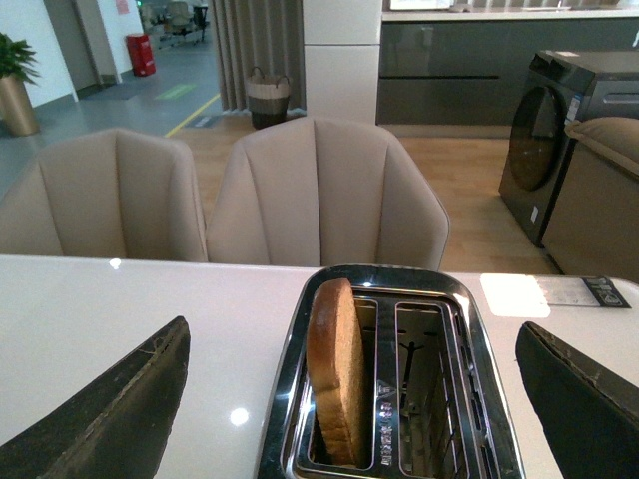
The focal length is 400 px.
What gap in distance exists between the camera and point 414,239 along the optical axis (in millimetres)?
838

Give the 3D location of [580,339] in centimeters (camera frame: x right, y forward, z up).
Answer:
(37.1, 56.1, -13.6)

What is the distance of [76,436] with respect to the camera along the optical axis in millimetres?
62

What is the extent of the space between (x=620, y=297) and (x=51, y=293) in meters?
0.934

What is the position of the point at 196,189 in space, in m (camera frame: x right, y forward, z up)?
(-0.247, 0.794, 0.110)

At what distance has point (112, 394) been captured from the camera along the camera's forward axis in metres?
0.071

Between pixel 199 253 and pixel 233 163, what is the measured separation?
201mm

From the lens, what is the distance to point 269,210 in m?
0.848

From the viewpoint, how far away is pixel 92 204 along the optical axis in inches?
33.74

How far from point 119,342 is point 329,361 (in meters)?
0.447

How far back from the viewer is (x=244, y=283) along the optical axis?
0.685 meters

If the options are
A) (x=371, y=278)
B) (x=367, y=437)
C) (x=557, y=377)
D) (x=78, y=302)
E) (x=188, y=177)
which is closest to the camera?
(x=557, y=377)

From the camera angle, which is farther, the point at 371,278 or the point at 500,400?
the point at 371,278

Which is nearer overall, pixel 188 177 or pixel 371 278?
pixel 371 278

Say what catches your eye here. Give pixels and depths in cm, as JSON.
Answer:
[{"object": "chrome-topped toaster", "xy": [285, 400], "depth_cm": 25.5}, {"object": "bread", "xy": [338, 370], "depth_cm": 24.1}]

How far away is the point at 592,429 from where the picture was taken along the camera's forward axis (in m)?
0.075

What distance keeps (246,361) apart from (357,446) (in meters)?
0.299

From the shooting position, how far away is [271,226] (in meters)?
0.857
